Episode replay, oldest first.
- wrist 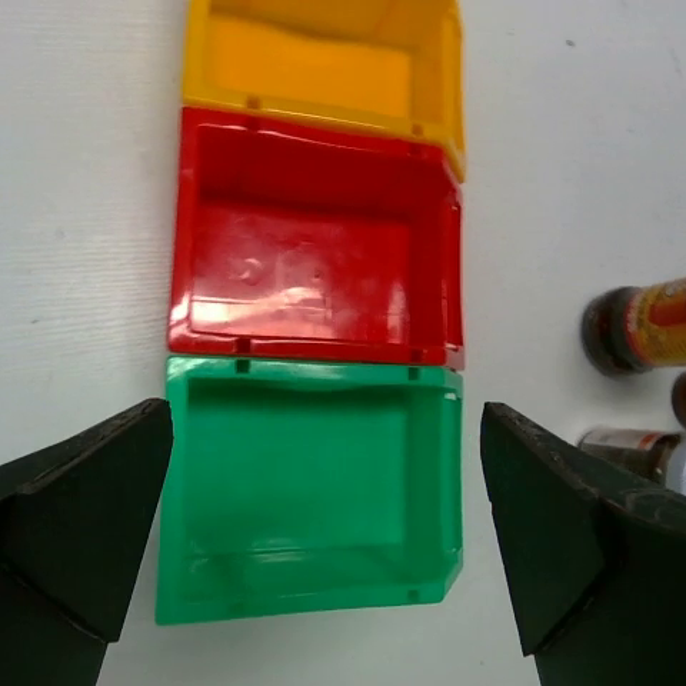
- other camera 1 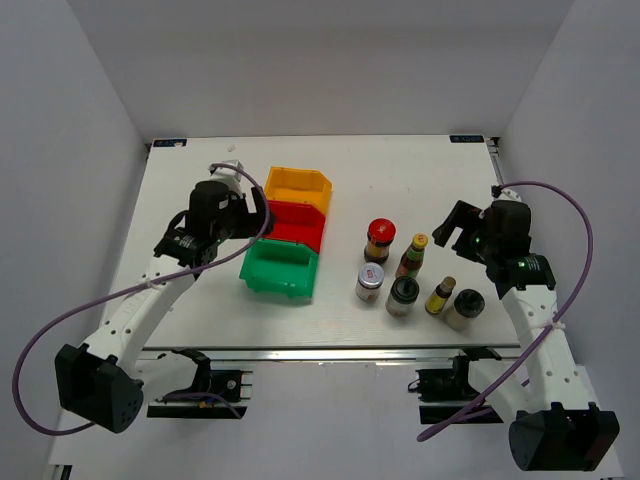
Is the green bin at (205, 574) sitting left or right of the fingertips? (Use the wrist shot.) Left
